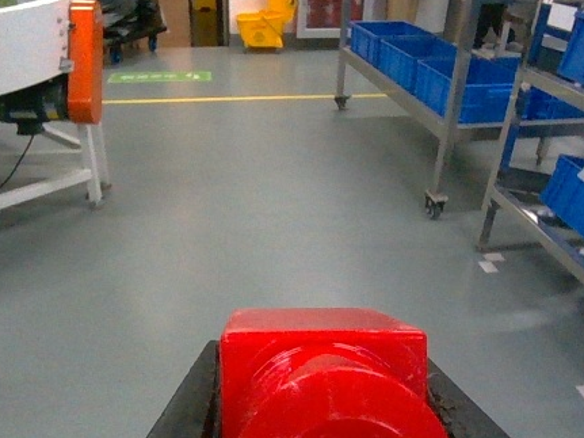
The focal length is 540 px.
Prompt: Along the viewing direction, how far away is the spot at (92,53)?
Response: 194cm

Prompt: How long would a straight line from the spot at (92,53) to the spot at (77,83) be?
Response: 12cm

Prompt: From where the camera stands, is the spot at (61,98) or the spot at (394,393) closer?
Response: The spot at (394,393)

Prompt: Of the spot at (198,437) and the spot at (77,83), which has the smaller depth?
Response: The spot at (198,437)

